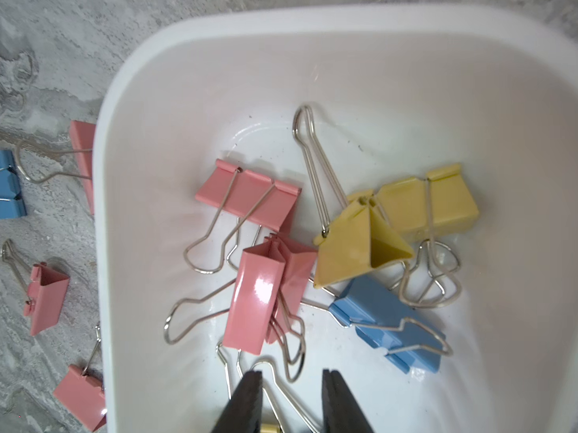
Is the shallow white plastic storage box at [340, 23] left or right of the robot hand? Right, that's it.
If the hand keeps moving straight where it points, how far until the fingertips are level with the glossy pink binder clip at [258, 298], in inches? 1.3 in or so.
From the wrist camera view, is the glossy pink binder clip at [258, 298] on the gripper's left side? yes
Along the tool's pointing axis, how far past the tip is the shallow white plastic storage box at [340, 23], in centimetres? Looks like 2.7 cm.
